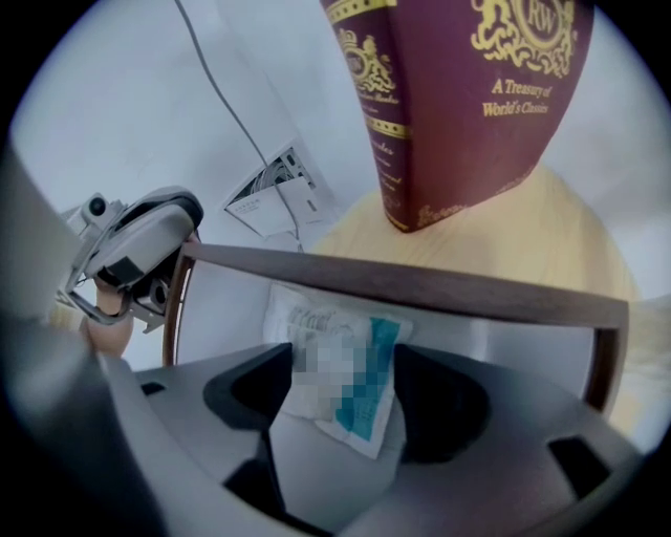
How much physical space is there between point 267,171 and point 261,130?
0.403 feet

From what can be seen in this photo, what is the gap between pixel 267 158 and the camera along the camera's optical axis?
0.40 metres

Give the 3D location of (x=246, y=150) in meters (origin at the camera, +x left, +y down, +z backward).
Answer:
(0.266, -0.333, -0.350)

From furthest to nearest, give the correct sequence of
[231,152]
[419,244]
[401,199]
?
[231,152] → [419,244] → [401,199]

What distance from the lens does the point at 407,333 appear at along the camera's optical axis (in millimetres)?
92

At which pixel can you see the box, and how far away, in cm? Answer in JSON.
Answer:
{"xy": [419, 285], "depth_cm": 3.3}

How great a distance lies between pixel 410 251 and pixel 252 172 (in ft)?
1.67

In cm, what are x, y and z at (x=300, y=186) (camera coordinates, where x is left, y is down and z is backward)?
(9.9, -20.2, -36.0)

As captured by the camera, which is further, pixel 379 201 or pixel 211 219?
pixel 211 219

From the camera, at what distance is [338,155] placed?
17.86 inches

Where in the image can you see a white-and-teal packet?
(339, 361)

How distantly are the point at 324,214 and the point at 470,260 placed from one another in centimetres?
40.9

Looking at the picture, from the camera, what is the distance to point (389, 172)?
0.260ft

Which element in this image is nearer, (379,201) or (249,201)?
(379,201)

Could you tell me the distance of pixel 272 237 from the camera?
2.024 feet

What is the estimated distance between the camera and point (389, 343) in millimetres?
93

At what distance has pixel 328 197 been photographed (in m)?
0.61

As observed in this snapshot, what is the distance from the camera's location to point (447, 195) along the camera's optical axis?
0.09 meters

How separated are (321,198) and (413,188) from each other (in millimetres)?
597
